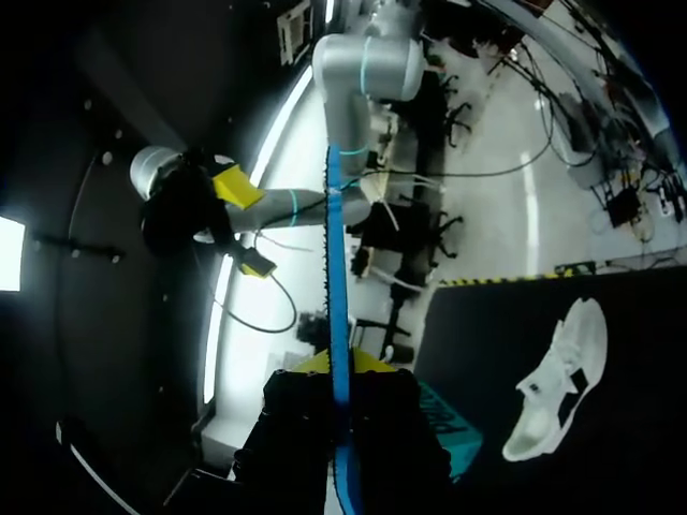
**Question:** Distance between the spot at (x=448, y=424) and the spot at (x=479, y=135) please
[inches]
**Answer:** 99.4

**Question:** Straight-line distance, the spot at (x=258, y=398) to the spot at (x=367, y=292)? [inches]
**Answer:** 93.6

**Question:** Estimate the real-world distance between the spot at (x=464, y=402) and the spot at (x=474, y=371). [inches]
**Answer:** 3.8

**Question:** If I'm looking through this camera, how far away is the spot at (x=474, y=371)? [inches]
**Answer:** 19.4

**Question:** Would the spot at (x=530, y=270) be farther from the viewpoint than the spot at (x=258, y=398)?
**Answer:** No

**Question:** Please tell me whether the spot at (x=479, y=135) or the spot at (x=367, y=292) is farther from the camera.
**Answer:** spot at (x=367, y=292)

